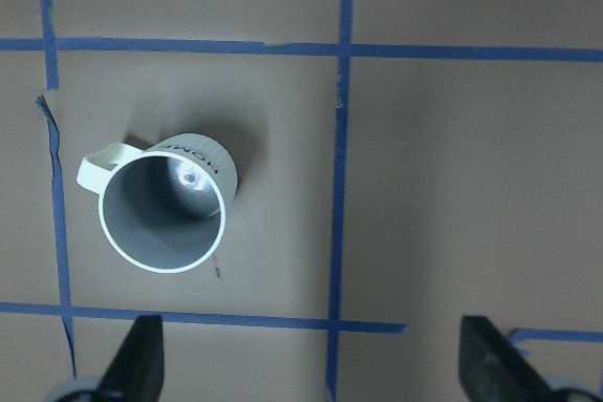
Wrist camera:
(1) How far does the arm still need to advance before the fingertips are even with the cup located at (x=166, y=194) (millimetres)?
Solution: 211 mm
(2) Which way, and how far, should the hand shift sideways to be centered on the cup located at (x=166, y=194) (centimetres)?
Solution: 9.2 cm to the left
